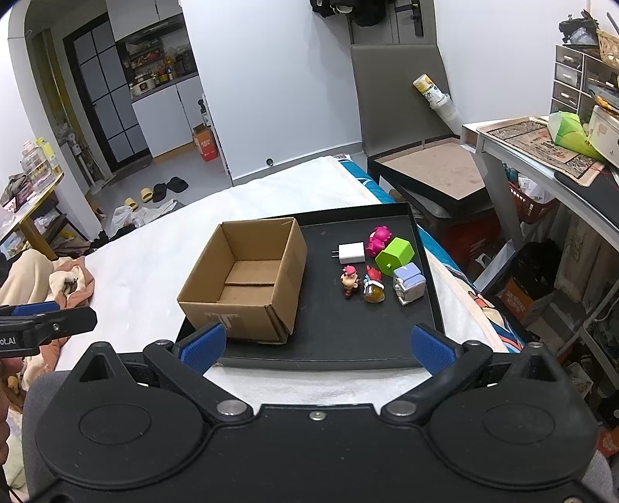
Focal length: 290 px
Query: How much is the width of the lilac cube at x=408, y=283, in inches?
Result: 2.1
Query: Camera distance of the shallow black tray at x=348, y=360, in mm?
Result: 368
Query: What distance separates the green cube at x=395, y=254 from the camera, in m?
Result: 0.475
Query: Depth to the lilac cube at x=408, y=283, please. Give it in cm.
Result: 43.5
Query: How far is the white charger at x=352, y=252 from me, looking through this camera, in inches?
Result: 21.1
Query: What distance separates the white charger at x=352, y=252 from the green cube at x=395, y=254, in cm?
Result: 9.1
